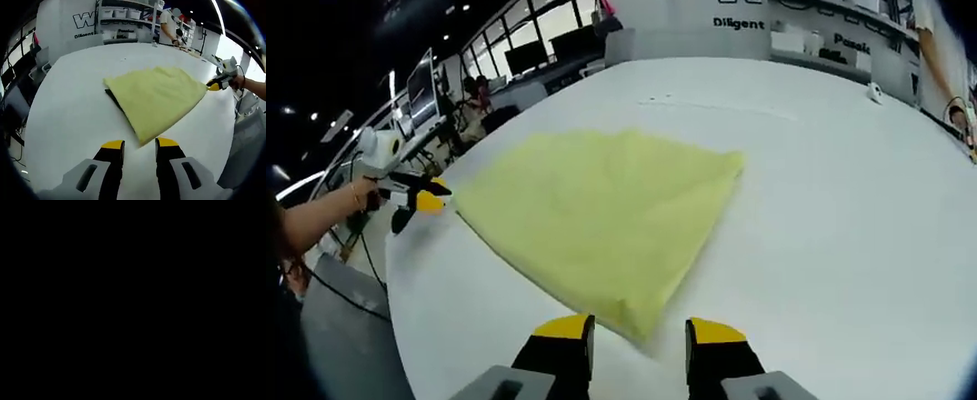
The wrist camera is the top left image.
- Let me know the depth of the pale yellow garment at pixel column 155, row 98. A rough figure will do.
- It's roughly 22 centimeters from the lens.
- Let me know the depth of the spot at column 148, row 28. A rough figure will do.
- It's roughly 232 centimeters from the lens.
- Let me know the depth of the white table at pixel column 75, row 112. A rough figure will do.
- It's roughly 17 centimeters from the lens.
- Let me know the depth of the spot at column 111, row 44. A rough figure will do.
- It's roughly 79 centimeters from the lens.
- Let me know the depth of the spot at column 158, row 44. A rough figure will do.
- It's roughly 111 centimeters from the lens.
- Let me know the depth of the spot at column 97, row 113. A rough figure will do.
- It's roughly 18 centimeters from the lens.
